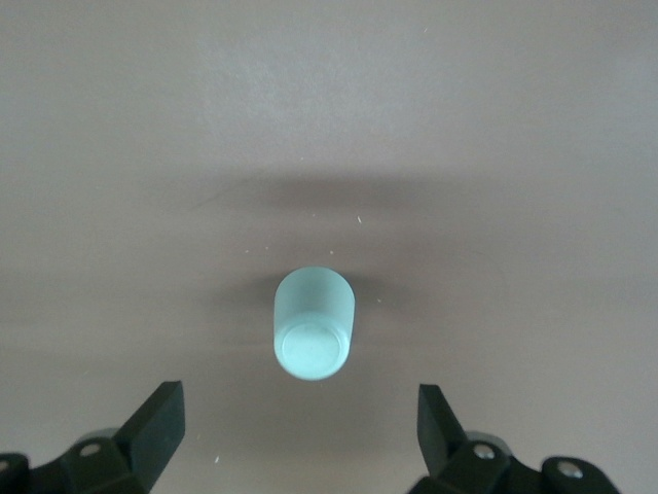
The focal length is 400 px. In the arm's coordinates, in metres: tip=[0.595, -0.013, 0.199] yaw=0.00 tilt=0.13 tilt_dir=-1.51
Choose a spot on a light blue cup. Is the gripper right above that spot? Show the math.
Light blue cup: at (314, 301)
Going straight down, the gripper lands at: (315, 259)
Offset right in the picture ≈ 0.000 m
Offset up in the picture ≈ -0.017 m
Picture right, in the arm's axes = (cos(yaw), sin(yaw)) = (cos(0.00), sin(0.00)) = (1.000, 0.000)
Picture up, in the arm's axes = (-sin(yaw), cos(yaw)) = (0.000, 1.000)
Move = offset right × picture right + offset up × picture up = 0.000 × (1.000, 0.000) + (-0.017) × (0.000, 1.000) = (0.000, -0.017) m
Target = tip + move = (0.595, -0.013) + (0.000, -0.017) = (0.595, -0.030) m
Length of the move = √(0.000² + (-0.017)²) = 0.017 m
Lined up (within 0.02 m)? 0.017 < 0.02, so yes
